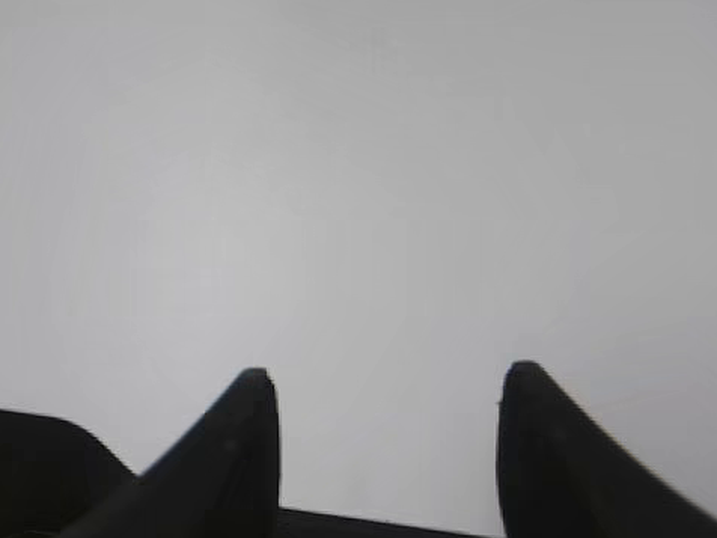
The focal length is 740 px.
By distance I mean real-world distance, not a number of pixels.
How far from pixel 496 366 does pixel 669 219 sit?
110mm

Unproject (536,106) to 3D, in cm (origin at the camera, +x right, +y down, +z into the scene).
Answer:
(8.9, -8.1, 36.5)

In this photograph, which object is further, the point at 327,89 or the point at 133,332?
the point at 327,89

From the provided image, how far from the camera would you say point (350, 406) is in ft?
1.08

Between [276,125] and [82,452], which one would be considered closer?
[82,452]

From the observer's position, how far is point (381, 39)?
0.38 meters

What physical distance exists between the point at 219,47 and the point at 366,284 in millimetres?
147

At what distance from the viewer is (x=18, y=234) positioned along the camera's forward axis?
36.1 centimetres

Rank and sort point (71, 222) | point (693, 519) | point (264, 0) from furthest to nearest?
point (264, 0) > point (71, 222) > point (693, 519)

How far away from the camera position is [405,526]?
31.4cm

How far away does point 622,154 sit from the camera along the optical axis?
0.35 meters

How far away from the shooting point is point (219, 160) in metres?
0.37

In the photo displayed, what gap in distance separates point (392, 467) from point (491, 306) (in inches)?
3.34

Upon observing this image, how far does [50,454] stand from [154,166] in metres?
0.14

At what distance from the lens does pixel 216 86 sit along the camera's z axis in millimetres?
378

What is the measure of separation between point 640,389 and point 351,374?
12.9 cm

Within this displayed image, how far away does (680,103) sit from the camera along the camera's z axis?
361mm

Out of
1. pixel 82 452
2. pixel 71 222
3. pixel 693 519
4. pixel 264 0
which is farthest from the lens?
pixel 264 0

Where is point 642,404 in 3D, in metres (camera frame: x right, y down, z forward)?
(0.125, 0.060, 0.321)

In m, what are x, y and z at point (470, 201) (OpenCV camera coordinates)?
(0.054, -0.033, 0.353)

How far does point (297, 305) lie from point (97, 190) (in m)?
0.11

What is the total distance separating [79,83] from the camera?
38.2cm
